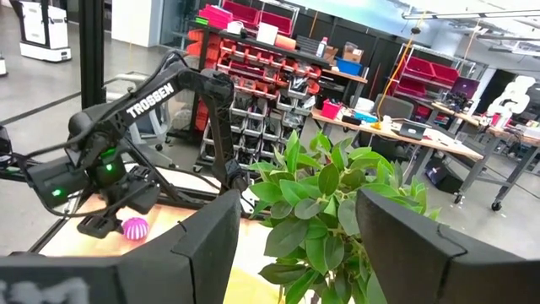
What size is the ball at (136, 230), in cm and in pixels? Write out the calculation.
Physical span ≈ 4.8 cm
Edges: (134, 218), (138, 239)
Span in the image = √((138 - 134)² + (239 - 218)²) = 21 px
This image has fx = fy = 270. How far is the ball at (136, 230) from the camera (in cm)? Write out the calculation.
Distance = focal length · physical span / span in the image = 270 · 4.8 / 21 = 61.7 cm
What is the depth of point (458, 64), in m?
4.773
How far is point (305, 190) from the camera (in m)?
0.242
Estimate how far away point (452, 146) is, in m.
2.710
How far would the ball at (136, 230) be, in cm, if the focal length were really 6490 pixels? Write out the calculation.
Distance = focal length · physical span / span in the image = 6490 · 4.8 / 21 = 1483.4 cm
